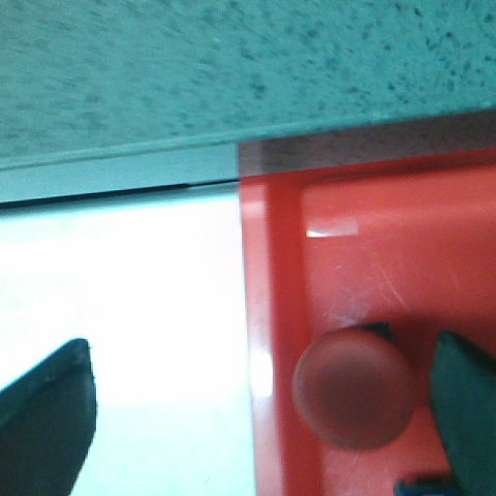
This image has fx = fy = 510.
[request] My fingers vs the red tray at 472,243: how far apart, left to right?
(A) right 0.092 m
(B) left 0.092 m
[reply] A
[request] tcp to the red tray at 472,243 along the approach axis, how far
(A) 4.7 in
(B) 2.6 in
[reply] A
